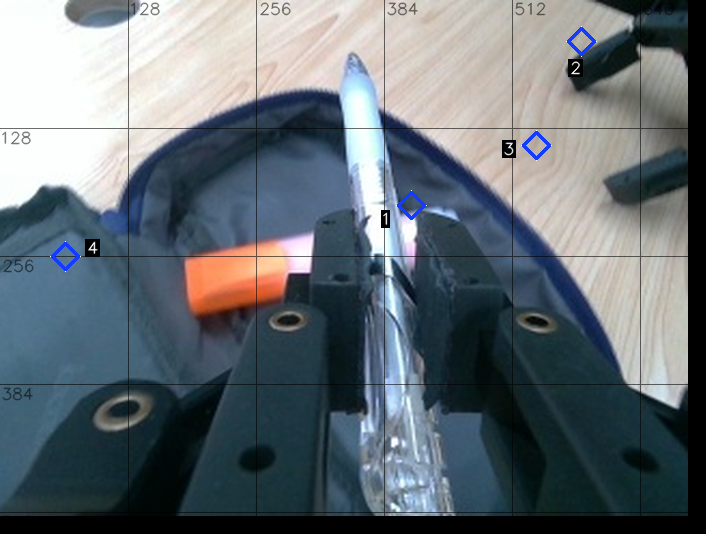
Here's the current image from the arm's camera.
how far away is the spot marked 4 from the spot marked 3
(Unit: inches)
10.1 inches
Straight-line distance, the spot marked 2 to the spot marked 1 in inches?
8.8 inches
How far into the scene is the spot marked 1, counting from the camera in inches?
9.2 inches
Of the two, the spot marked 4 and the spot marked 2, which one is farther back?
the spot marked 2
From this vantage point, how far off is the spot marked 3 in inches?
11.1 inches
